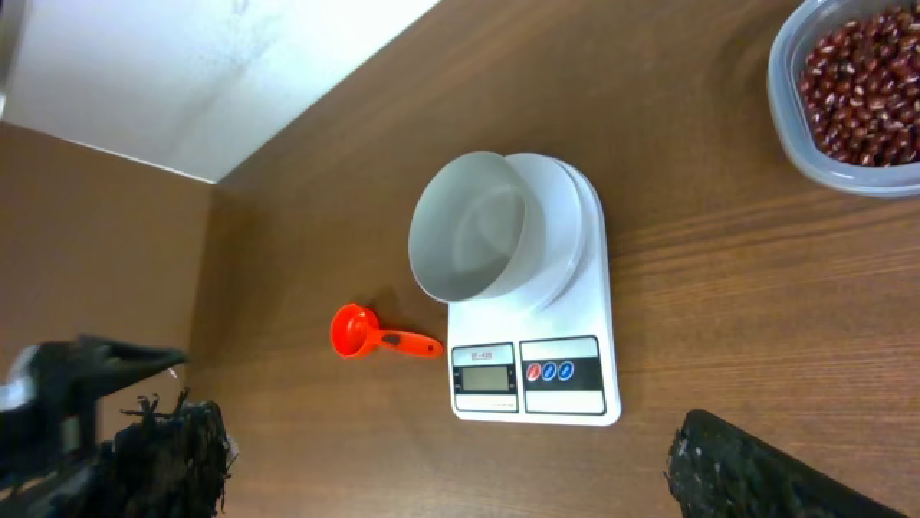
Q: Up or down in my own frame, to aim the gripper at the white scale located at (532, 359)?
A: down
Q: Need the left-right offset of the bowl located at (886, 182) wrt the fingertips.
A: right 18.8 centimetres
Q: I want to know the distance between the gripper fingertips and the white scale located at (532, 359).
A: 28.2 centimetres
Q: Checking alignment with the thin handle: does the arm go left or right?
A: left
